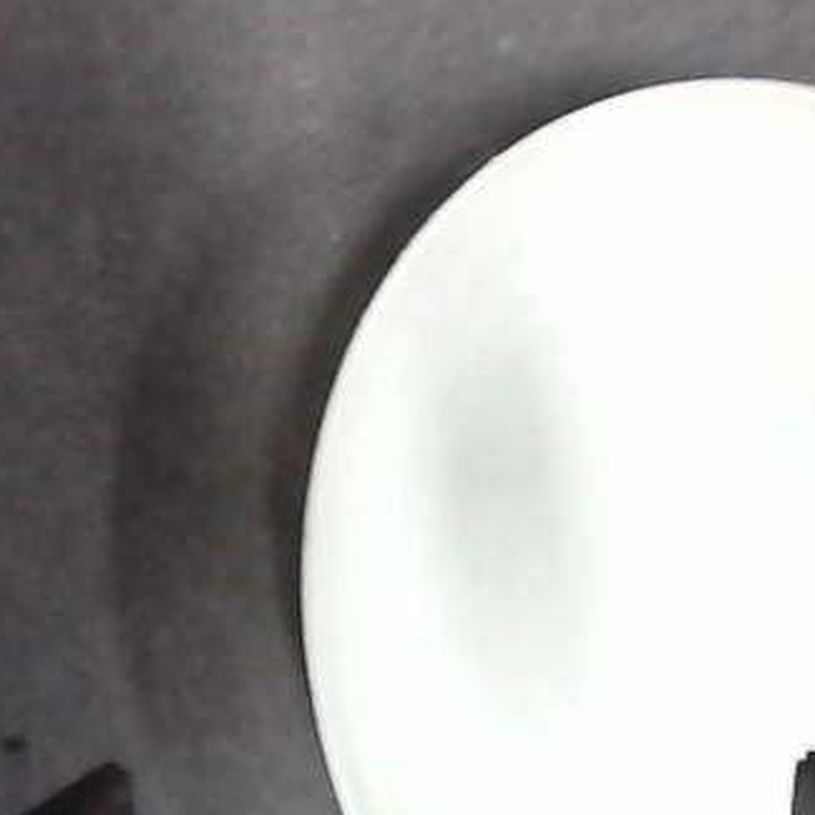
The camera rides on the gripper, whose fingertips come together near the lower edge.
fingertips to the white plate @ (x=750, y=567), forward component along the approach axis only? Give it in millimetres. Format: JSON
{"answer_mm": 115}

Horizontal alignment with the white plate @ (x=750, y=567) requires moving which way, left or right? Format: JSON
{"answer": "right"}

